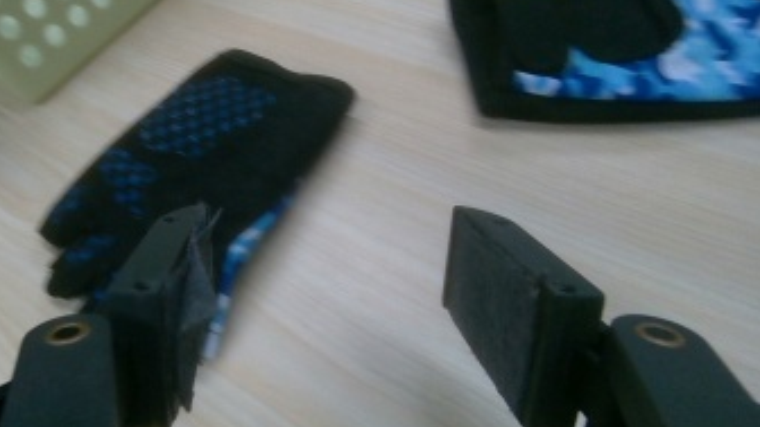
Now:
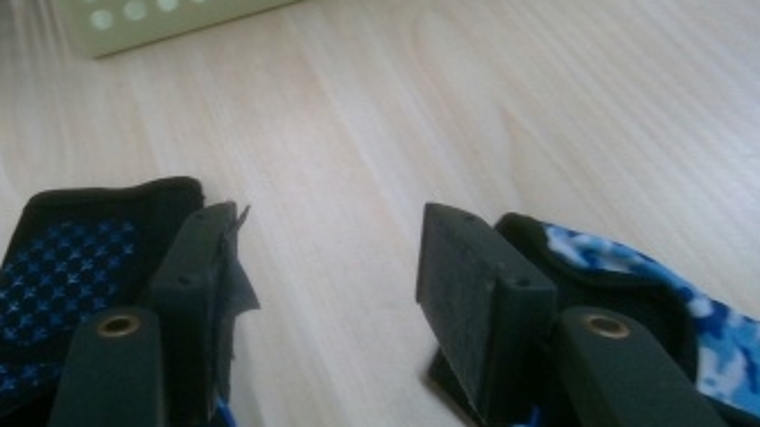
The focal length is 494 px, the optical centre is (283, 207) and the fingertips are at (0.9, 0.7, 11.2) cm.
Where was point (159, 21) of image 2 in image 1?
[79, 38]
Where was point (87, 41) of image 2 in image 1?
[24, 87]
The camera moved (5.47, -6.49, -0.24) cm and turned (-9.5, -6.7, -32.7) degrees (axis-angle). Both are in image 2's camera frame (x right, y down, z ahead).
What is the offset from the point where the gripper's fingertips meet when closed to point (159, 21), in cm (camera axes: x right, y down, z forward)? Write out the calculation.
Same point in image 1: (79, 38)
Lens distortion: small
Corrected for the turn = (79, 38) rotated by (9.5, 6.7, 32.7) degrees = (278, -125)
Parallax in y = -125 - 21 = -146 px
Pixels from centre = -125 - 207 = -332 px
Depth = (focal length * move down - pixels from centre * move ahead) / parallax = (494 * (-6.49) - (-332) * (-0.24)) / (-146) = (-3206.06 - 79.68) / (-146) = -3285.74 / (-146) = 22.5 cm
Right of the camera = (x - centre x) * depth / focal length = (159 - 283) * 22.5 / 494 = -5.6 cm
Down from the camera = (y - centre y) * depth / focal length = (21 - 207) * 22.5 / 494 = -8.5 cm
Offset = (right, down, depth) - fingertips = (-5.6, -8.5, 22.5) - (0.9, 0.7, 11.2) = (-6.5, -9.2, 11.3) cm
Between the fingers? no
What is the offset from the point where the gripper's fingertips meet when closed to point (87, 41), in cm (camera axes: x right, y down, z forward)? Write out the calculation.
Same point in image 1: (24, 87)
Lens distortion: small
Corrected for the turn = (24, 87) rotated by (9.5, 6.7, 32.7) degrees = (204, -105)
Parallax in y = -105 - 41 = -146 px
Pixels from centre = -105 - 207 = -312 px
Depth = (focal length * move down - pixels from centre * move ahead) / parallax = (494 * (-6.49) - (-312) * (-0.24)) / (-146) = (-3206.06 - 74.88) / (-146) = -3280.94 / (-146) = 22.5 cm
Right of the camera = (x - centre x) * depth / focal length = (87 - 283) * 22.5 / 494 = -8.9 cm
Down from the camera = (y - centre y) * depth / focal length = (41 - 207) * 22.5 / 494 = -7.6 cm
Offset = (right, down, depth) - fingertips = (-8.9, -7.6, 22.5) - (0.9, 0.7, 11.2) = (-9.8, -8.3, 11.3) cm
Between the fingers? no
